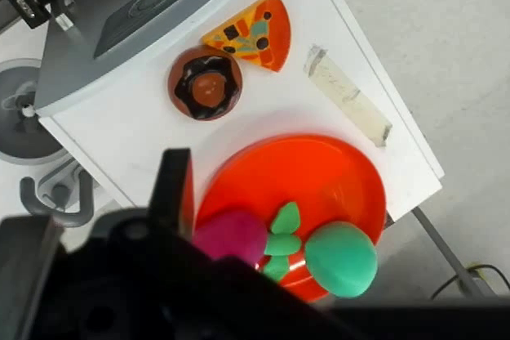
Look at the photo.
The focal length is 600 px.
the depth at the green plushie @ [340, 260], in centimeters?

The green plushie @ [340, 260] sits about 53.2 centimeters away.

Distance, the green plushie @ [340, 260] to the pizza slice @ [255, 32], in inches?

Around 8.6 inches, point to point.

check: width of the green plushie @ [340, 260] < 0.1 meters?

Yep

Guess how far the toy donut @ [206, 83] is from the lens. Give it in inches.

Depth: 18.4 inches.

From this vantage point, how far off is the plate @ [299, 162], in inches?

The depth is 21.2 inches.

